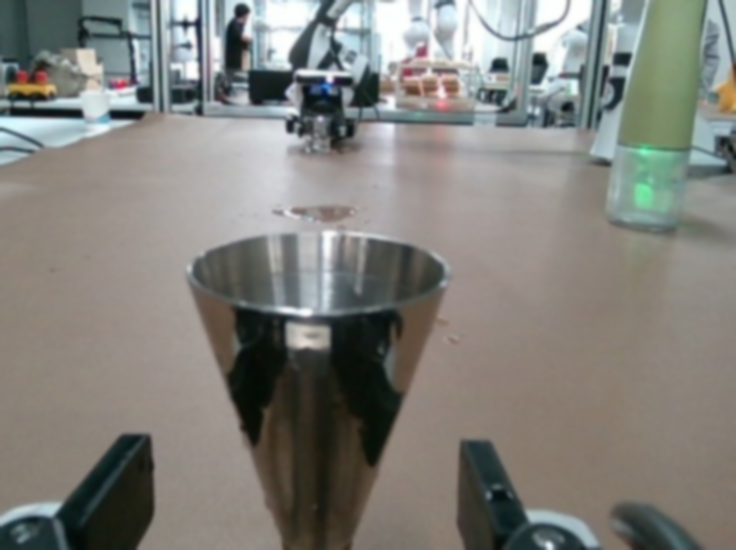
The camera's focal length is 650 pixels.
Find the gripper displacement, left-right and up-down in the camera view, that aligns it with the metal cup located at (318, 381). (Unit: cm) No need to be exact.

right 1, then up 4

